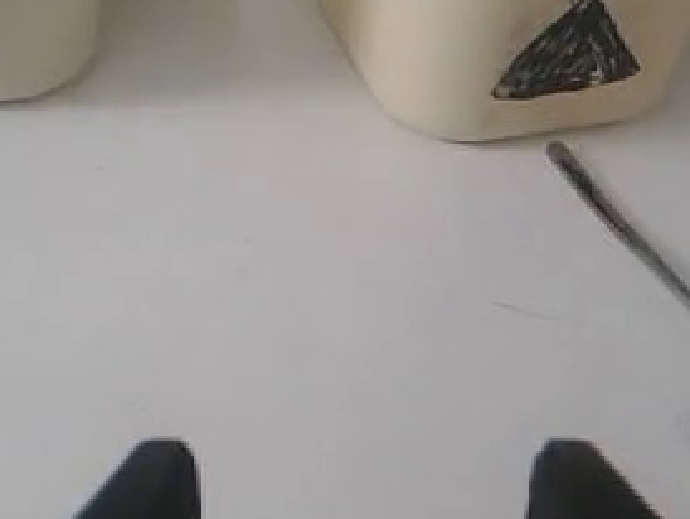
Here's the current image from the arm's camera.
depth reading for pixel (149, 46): 61.3 centimetres
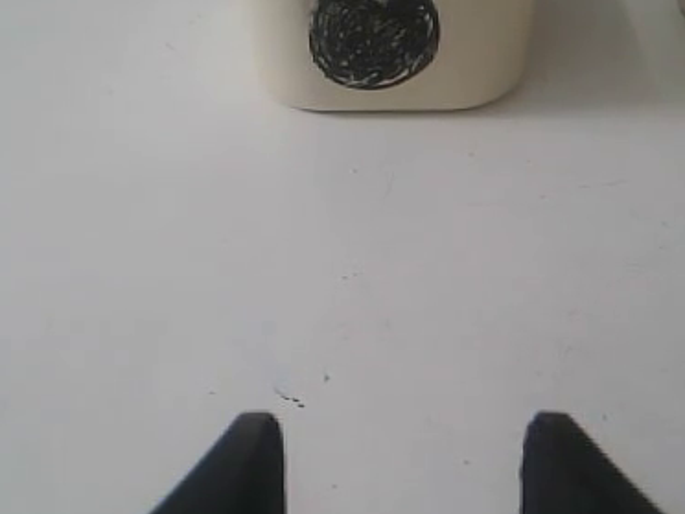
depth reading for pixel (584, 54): 54.6 centimetres
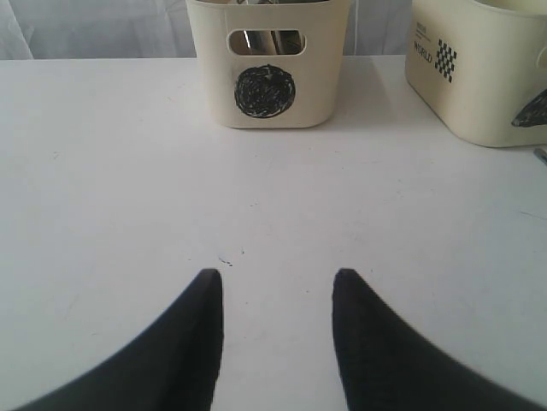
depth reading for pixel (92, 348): 27.3 centimetres
